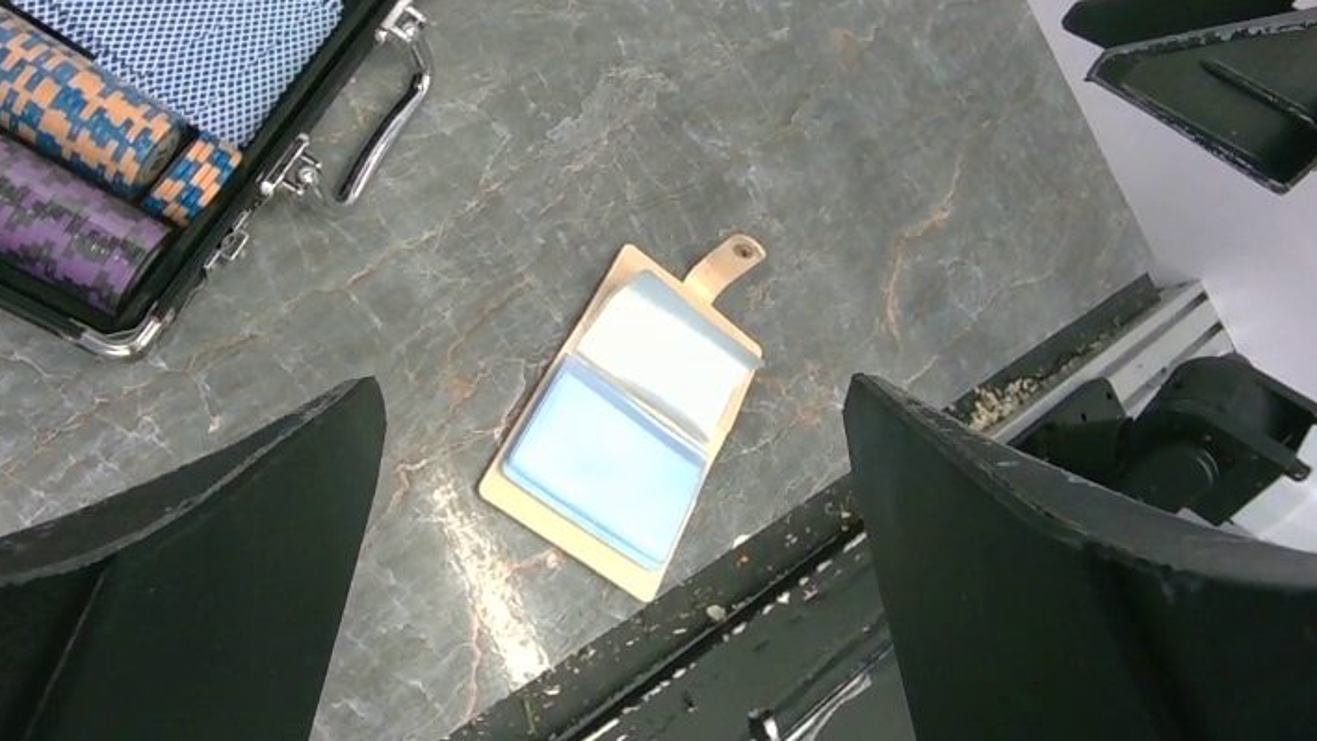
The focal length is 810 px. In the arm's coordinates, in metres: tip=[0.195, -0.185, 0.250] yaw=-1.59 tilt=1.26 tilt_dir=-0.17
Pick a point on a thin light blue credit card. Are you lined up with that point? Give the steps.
Thin light blue credit card: pixel (602, 459)
Going straight down, the gripper lands at: (374, 508)
Offset right in the picture ≈ 0.106 m
Offset up in the picture ≈ 0.027 m
Picture right, in the arm's axes = (cos(yaw), sin(yaw)) = (cos(-1.59), sin(-1.59)) = (-0.019, -1.000)
Picture up, in the arm's axes = (-sin(yaw), cos(yaw)) = (1.000, -0.019)
Move = offset right × picture right + offset up × picture up = 0.106 × (-0.019, -1.000) + 0.027 × (1.000, -0.019) = (0.025, -0.107) m
Goal = tip + move = (0.195, -0.185) + (0.025, -0.107) = (0.220, -0.292) m
Length of the move = √(0.025² + (-0.107)²) = 0.110 m
Lined up (within 0.02 m)? 0.110 ≥ 0.02, so no
